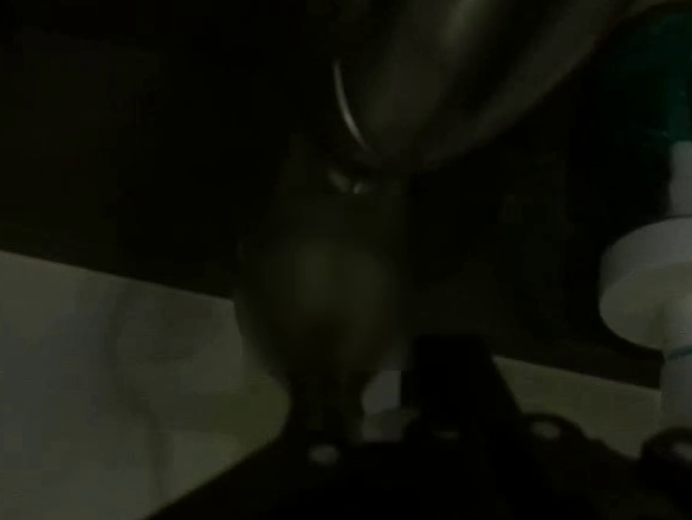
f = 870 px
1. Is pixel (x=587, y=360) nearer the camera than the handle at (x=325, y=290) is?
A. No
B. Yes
A
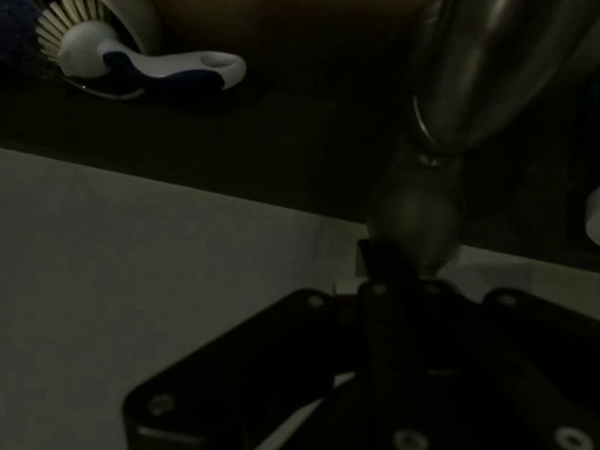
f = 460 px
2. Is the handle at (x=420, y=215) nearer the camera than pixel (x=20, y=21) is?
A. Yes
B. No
A
